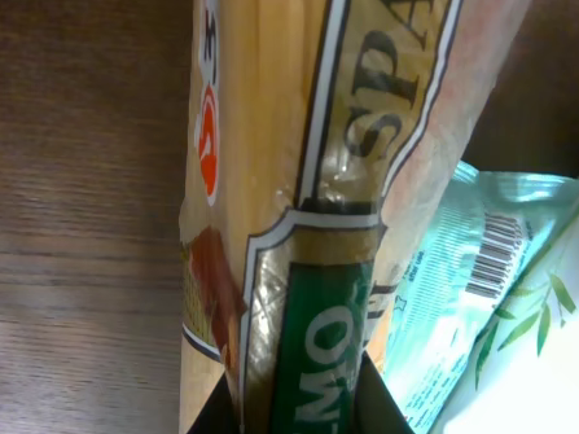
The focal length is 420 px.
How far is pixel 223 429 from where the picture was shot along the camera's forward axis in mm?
63

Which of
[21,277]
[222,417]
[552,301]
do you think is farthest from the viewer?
[21,277]

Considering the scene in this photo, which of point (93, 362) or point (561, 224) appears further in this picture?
point (93, 362)

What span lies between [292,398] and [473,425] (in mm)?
105

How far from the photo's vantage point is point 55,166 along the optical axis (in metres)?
0.151

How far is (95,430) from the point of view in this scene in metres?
0.175

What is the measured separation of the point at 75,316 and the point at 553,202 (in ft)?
0.569

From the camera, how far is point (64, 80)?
0.471 feet

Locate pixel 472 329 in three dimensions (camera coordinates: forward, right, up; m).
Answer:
(0.131, 0.059, -0.036)

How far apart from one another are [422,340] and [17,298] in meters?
0.150

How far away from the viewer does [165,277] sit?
15.9cm

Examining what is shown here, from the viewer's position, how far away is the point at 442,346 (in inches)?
5.21

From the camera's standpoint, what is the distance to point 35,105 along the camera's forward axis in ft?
0.479

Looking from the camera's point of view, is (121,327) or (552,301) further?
(121,327)

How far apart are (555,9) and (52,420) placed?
242mm

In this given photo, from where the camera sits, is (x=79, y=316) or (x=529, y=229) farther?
(x=79, y=316)

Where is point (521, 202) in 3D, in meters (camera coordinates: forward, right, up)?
(0.126, 0.071, 0.004)

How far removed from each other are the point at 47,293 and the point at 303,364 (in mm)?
138

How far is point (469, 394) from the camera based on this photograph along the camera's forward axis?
0.441 feet

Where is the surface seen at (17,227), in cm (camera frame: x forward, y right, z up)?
(15.6, -9.9, -0.4)

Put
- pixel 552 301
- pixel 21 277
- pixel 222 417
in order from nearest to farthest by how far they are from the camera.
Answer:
pixel 222 417 < pixel 552 301 < pixel 21 277

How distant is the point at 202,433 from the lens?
6.3 centimetres

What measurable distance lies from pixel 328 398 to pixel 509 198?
9.5cm
